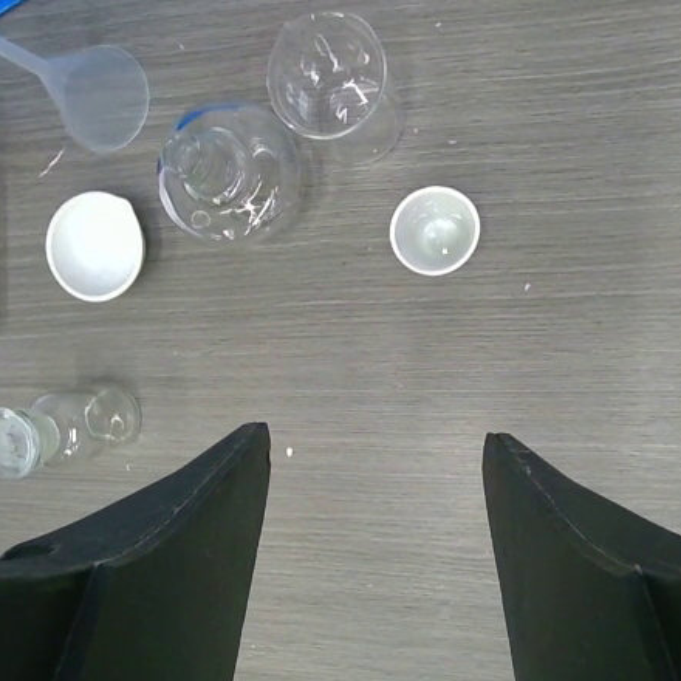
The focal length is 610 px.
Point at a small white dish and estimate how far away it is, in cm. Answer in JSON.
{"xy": [95, 240], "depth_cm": 36.9}
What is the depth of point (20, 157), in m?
0.390
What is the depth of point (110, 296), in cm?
36.1
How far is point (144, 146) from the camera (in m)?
0.373
